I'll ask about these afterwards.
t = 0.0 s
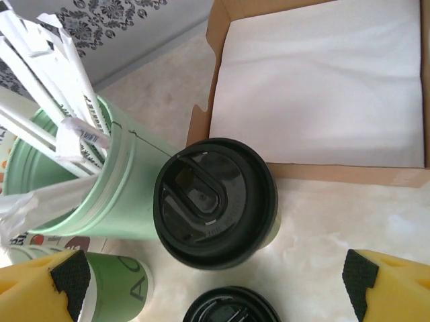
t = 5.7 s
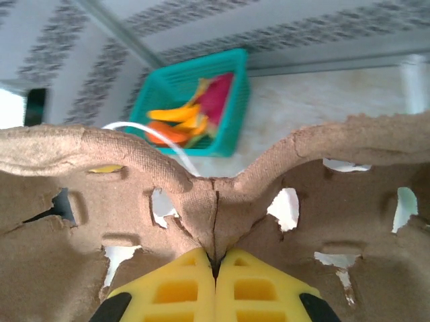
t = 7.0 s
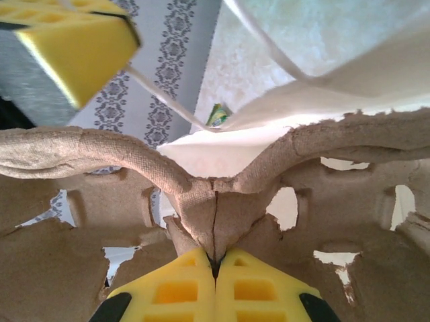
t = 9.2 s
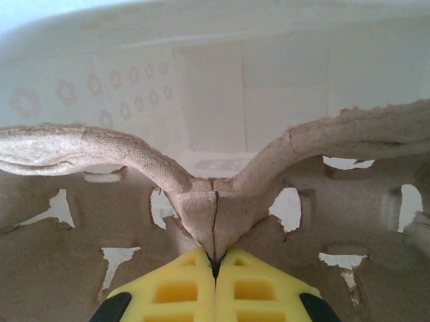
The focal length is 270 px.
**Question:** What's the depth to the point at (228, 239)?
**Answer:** around 8.9 centimeters

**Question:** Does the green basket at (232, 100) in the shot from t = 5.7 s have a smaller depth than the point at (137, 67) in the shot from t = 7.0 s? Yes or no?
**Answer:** yes

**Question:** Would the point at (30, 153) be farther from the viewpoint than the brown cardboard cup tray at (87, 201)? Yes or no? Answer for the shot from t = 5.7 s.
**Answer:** no

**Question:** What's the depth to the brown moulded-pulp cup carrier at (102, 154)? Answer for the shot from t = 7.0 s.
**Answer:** around 8.0 centimeters

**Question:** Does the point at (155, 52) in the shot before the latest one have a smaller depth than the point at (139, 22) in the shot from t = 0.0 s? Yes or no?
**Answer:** no

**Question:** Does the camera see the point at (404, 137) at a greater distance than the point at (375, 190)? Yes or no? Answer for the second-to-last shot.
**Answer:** no

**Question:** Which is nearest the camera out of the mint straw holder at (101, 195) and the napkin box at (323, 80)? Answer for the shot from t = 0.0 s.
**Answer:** the mint straw holder

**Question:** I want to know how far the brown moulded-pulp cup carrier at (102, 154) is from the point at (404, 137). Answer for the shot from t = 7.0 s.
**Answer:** around 8.8 centimeters

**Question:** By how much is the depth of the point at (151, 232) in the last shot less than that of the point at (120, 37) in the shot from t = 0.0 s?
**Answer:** 28.2 centimeters

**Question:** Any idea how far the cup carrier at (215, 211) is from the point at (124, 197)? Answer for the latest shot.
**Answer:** around 4.9 centimeters

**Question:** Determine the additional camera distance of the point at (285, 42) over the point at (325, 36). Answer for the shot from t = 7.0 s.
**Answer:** around 6.3 centimeters

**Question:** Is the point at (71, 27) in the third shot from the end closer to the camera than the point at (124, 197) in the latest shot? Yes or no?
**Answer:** no

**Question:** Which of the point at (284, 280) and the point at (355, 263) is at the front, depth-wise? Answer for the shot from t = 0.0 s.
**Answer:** the point at (355, 263)

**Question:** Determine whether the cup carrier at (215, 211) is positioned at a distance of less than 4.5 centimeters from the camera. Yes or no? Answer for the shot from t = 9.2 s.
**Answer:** no

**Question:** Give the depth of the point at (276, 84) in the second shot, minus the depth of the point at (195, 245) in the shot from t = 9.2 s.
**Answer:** 53.4 centimeters

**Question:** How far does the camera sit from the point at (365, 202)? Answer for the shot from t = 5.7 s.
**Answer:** around 9.8 centimeters

